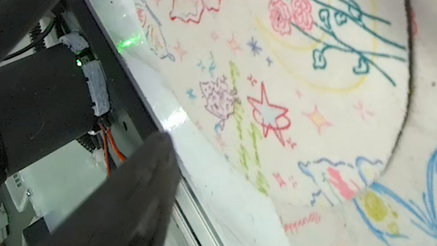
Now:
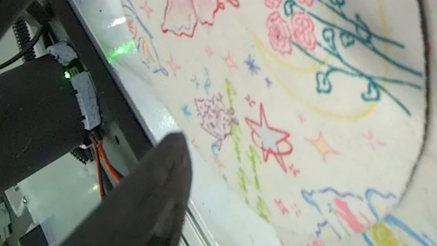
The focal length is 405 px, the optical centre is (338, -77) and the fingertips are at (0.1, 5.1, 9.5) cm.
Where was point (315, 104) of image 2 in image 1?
[311, 80]
